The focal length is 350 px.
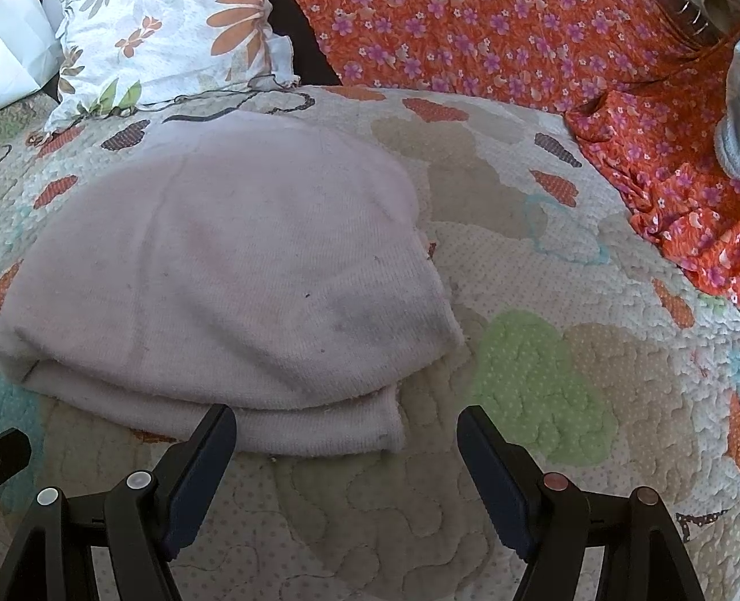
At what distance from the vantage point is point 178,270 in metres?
0.130

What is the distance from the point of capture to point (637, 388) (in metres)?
0.164

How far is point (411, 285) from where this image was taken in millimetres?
111

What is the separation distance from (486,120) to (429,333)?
1.308 ft

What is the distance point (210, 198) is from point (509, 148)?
0.329m

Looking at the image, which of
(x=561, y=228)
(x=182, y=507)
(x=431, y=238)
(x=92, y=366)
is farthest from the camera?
(x=561, y=228)

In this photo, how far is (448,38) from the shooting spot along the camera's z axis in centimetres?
42.9

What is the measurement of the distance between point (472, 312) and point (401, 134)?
0.759 feet

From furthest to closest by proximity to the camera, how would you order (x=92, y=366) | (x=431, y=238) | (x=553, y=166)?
(x=553, y=166)
(x=431, y=238)
(x=92, y=366)

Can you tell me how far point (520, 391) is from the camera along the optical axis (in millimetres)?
157

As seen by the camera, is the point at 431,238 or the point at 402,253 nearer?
the point at 402,253

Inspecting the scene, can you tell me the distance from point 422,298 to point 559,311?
14.0 centimetres

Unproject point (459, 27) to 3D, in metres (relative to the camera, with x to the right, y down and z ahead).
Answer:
(0.145, -0.421, 0.408)

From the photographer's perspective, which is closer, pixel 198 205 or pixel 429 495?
pixel 429 495

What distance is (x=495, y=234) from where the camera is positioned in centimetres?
24.7

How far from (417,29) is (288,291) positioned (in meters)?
0.519

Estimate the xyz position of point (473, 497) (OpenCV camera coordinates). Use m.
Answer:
(0.042, 0.077, 0.119)

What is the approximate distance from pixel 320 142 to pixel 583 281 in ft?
0.725

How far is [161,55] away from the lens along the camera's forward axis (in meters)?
0.334

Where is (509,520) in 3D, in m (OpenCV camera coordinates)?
(0.034, 0.052, 0.067)

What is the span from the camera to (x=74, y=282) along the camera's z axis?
113 mm

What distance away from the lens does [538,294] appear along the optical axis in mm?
209

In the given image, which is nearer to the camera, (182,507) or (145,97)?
(182,507)
